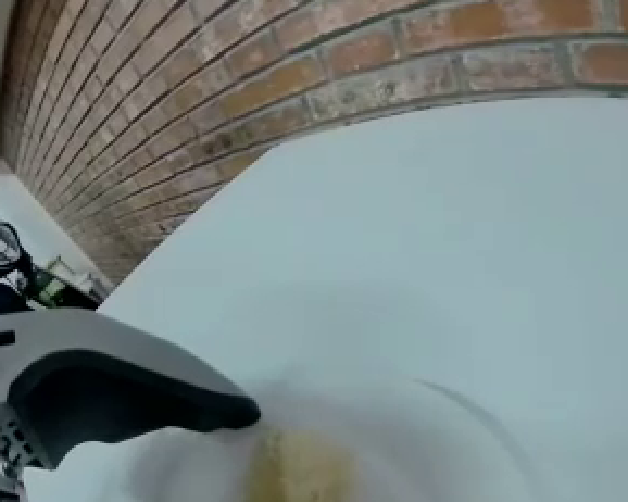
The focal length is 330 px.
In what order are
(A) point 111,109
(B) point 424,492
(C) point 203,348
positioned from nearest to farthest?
1. (B) point 424,492
2. (C) point 203,348
3. (A) point 111,109

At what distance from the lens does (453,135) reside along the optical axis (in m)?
0.338

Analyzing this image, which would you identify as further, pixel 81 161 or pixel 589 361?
pixel 81 161

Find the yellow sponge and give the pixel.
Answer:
[294,453]

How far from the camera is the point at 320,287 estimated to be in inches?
8.16

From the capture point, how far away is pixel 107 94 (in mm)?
785

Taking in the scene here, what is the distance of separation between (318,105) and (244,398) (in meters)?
0.512

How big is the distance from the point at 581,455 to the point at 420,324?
3.49 inches

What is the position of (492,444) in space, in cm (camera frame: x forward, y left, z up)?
(9.0, -6.3, -6.3)

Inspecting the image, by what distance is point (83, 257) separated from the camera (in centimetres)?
207.4

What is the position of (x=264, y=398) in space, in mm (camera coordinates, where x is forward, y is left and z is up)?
(149, 25, -72)

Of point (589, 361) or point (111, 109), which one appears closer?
point (589, 361)

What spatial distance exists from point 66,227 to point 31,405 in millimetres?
2316

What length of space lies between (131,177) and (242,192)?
73.7 cm

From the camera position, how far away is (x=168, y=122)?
747 mm

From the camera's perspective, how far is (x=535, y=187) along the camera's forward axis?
0.208 metres

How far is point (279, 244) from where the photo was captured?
283mm

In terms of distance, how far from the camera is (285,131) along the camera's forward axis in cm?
60.5
